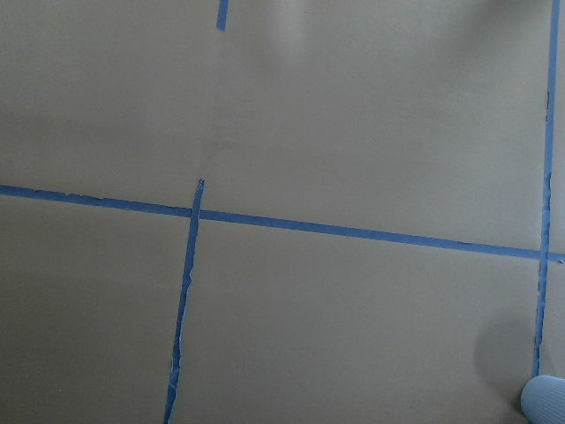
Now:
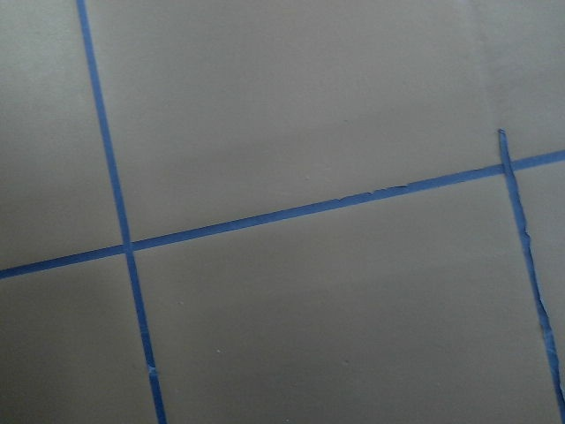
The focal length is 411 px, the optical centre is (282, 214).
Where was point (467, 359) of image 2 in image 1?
[96, 374]
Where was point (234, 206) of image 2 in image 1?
out of view
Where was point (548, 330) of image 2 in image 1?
[176, 368]
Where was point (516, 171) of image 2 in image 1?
[201, 219]
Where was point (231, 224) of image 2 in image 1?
out of view
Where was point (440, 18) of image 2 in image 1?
[187, 66]
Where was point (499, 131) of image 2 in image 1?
[199, 180]
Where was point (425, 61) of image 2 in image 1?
[161, 96]
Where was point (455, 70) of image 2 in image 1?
[182, 114]
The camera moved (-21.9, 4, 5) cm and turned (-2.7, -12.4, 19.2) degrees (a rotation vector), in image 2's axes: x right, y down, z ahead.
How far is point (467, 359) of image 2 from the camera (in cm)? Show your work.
Same point in image 1: (96, 374)
Lens distortion: small
Without the rotation = (96, 374) rotated by (2.7, 12.4, -19.2) degrees = (250, 378)
Parallax in x = 250 - 467 = -217 px
Pixels from centre = 250 - 282 = -32 px
Depth = (focal length * move right - pixels from centre * move ahead) / parallax = (411 * (-21.9) - (-32) * 5) / (-217) = (-9000.9 - (-160)) / (-217) = -8840.9 / (-217) = 40.7 cm
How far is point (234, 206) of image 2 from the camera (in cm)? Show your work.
Same point in image 1: out of view, so can't triangulate
Depth ≈ 43.8 cm
